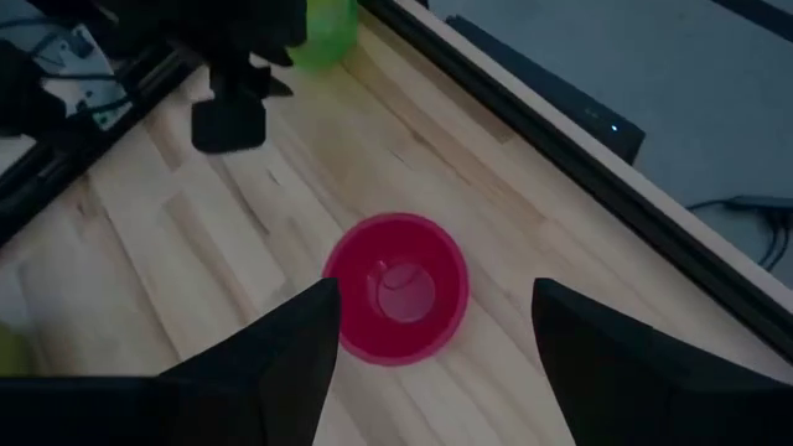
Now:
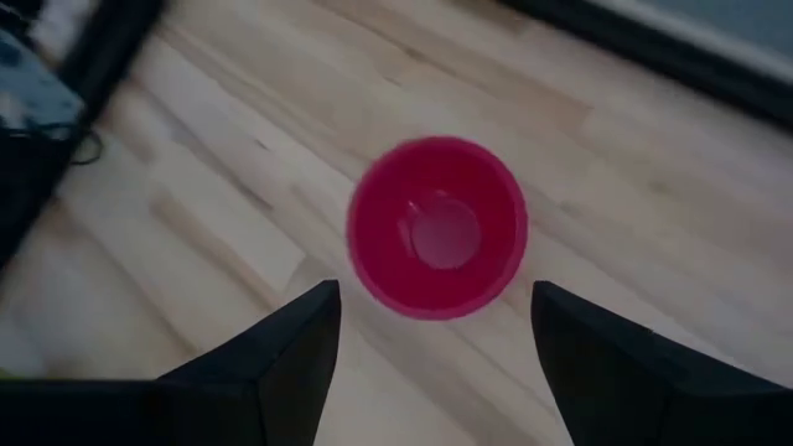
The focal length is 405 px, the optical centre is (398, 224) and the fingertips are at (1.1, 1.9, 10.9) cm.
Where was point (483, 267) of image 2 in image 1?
[428, 327]
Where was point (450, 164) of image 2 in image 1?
[421, 239]
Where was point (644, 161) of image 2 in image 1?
[578, 273]
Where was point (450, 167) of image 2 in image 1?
[420, 242]
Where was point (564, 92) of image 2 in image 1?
[527, 199]
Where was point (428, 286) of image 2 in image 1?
[380, 334]
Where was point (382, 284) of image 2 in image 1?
[344, 325]
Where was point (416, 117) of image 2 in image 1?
[408, 190]
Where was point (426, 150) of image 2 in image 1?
[404, 225]
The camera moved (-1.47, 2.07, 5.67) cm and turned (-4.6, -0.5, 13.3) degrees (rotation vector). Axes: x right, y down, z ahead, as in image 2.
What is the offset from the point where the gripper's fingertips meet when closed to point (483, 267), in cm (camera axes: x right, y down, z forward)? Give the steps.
Same point in image 1: (428, 327)
Lens distortion: small
Without the rotation = (428, 327) rotated by (4.6, 0.5, -13.3) degrees = (450, 284)
Disparity in x = 450 - 483 = -33 px
Pixels from centre = 450 - 398 = 52 px
Depth = (focal length · move right - pixels from centre · move ahead) / disparity = (405 · (-1.47) - 52 · 5.67) / (-33) = (-595.35 - 294.84) / (-33) = -890.19 / (-33) = 27.0 cm
Right of the camera = (x - centre x) · depth / focal length = (483 - 398) · 27.0 / 405 = 5.7 cm
Down from the camera = (y - centre y) · depth / focal length = (267 - 224) · 27.0 / 405 = 2.9 cm
From the fingertips = (right, down, depth) - fingertips = (5.7, 2.9, 27.0) - (1.1, 1.9, 10.9) = (4.6, 1.0, 16.1) cm
Is that point where the fingertips would close? no
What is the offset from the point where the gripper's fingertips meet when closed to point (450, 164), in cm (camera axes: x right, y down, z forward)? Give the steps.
Same point in image 1: (421, 239)
Lens distortion: small
Without the rotation = (421, 239) rotated by (4.6, 0.5, -13.3) degrees = (424, 201)
Disparity in y = 201 - 164 = 37 px
Pixels from centre = 201 - 224 = -23 px
Depth = (focal length · move down - pixels from centre · move ahead) / disparity = (405 · 2.07 - (-23) · 5.67) / 37 = (838.35 - (-130.41)) / 37 = 968.76 / 37 = 26.2 cm
Right of the camera = (x - centre x) · depth / focal length = (450 - 398) · 26.2 / 405 = 3.4 cm
Down from the camera = (y - centre y) · depth / focal length = (164 - 224) · 26.2 / 405 = -3.9 cm
From the fingertips = (right, down, depth) - fingertips = (3.4, -3.9, 26.2) - (1.1, 1.9, 10.9) = (2.3, -5.8, 15.3) cm
Is that point where the fingertips would close? no
